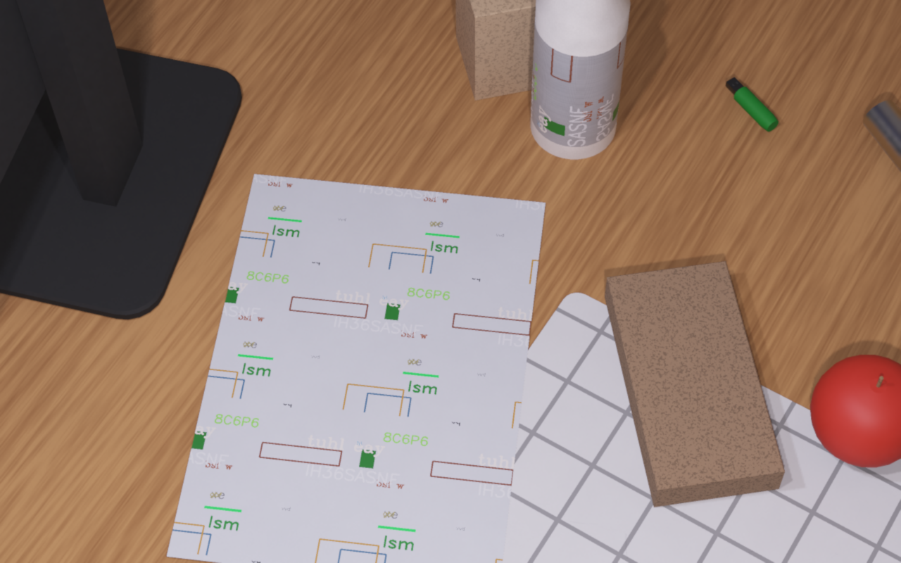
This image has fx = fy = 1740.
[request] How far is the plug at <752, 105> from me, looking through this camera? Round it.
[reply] 50 inches
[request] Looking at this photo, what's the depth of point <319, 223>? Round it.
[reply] 48 inches
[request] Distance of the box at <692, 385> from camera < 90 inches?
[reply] yep
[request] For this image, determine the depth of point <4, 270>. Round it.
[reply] 47 inches
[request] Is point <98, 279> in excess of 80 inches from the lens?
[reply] nope
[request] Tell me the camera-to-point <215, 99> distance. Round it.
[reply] 50 inches
